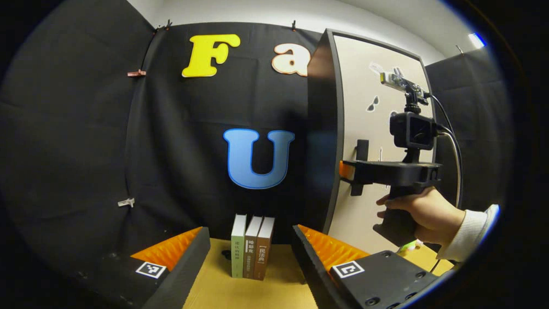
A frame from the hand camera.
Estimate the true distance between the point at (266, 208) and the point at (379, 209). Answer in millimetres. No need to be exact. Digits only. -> 529
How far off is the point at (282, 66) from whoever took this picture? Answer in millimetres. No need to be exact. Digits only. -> 787
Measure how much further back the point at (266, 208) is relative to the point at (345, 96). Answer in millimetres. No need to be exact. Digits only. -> 421
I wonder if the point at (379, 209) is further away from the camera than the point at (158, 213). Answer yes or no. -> no
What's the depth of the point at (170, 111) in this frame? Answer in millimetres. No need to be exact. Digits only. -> 664
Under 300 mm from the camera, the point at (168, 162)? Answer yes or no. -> no
